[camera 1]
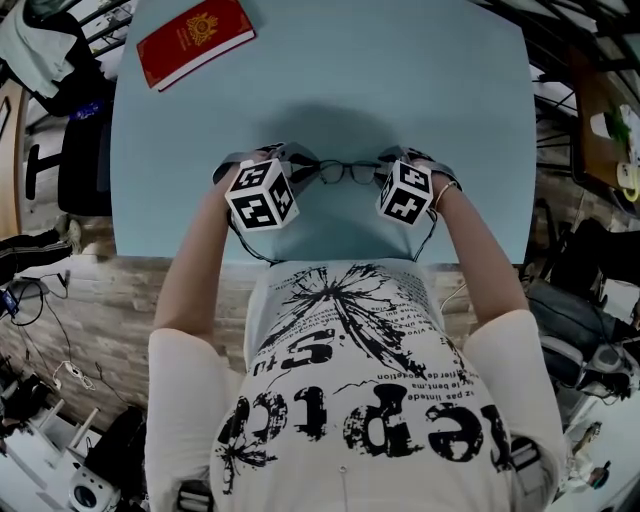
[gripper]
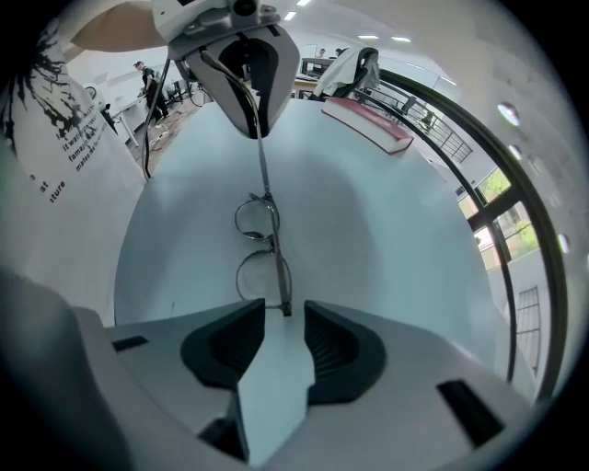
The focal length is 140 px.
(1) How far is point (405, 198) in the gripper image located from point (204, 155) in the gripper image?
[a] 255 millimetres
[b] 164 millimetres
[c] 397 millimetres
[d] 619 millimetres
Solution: c
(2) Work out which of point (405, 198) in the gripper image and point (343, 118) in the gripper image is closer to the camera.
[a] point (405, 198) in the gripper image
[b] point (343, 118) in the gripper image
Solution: a
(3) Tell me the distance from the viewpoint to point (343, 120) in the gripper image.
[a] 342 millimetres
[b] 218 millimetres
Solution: a
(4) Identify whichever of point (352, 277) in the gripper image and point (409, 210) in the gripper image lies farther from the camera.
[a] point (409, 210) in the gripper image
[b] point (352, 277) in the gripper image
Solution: a
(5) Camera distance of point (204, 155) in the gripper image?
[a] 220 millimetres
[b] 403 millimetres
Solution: a
